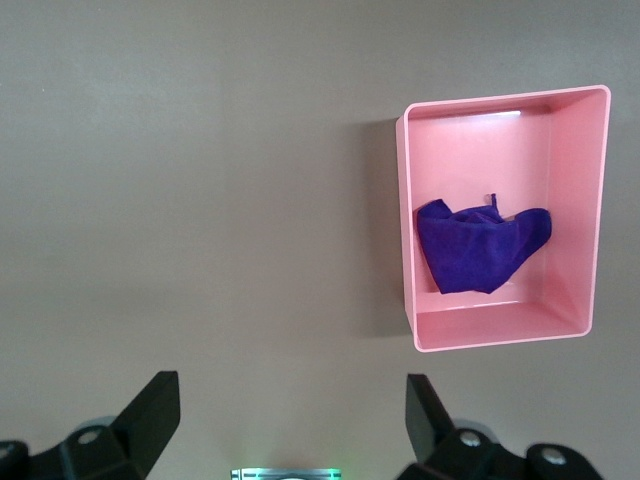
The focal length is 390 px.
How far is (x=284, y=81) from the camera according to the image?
52.7cm

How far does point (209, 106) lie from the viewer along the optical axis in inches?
21.04

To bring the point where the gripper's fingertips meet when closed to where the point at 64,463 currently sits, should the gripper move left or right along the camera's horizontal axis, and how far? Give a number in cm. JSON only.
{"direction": "left", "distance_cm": 5.4}

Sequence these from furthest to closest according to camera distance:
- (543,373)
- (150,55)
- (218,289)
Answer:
(543,373), (218,289), (150,55)

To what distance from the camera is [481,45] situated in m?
0.519

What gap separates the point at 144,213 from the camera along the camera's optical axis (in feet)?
1.870

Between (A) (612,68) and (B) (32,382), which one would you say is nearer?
(A) (612,68)

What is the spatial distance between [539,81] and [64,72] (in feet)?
2.138

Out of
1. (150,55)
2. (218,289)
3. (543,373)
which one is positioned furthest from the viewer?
(543,373)

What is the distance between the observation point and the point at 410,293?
52.9 cm

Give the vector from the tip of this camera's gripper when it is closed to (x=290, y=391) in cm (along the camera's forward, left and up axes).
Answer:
(48.4, 4.3, -19.2)

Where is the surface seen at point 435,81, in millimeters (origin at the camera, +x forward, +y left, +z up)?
(530, -155, 220)

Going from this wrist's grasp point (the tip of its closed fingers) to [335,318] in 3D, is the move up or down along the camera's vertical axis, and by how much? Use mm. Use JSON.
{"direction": "down", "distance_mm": 62}

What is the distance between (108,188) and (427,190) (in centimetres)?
46.5

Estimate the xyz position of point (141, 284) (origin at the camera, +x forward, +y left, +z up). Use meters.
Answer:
(0.598, 0.281, -0.067)

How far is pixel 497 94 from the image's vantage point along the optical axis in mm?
534

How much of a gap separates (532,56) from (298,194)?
37.3 cm

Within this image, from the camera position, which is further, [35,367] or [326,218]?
[35,367]

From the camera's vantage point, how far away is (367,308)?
612mm

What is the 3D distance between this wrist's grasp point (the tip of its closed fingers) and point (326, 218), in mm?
422

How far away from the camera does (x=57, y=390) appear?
25.31 inches

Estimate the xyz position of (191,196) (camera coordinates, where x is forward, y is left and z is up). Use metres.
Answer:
(0.564, 0.191, 0.066)

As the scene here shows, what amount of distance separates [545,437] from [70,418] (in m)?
0.827

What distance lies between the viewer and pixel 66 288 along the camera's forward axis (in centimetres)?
59.8

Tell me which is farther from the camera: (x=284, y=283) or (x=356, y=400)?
(x=356, y=400)

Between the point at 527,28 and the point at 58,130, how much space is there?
661mm

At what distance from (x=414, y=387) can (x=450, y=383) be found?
0.574 metres
